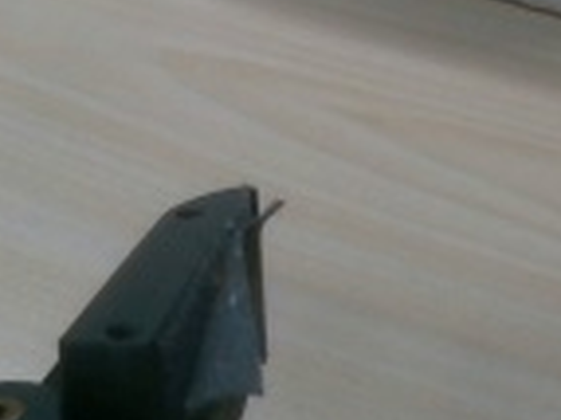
The spot at pixel (484, 276) is how far from the camera, in m?
Around 0.157 m.
Is the spot at pixel (225, 9) nearer to the point the photo was taken from than the spot at pixel (559, 253)? (yes/no)
No.
closest to cam between the spot at pixel (41, 304) and the spot at pixel (311, 92)?
The spot at pixel (41, 304).
Please compute the straight-line distance between the spot at pixel (559, 253) and the spot at pixel (311, 92). I need it in m.
Around 0.071 m.
Say how far the spot at pixel (225, 9) is from the spot at pixel (394, 186). I need it in m.
Around 0.078 m.
the depth at the spot at pixel (468, 107), in m?
Around 0.190 m.
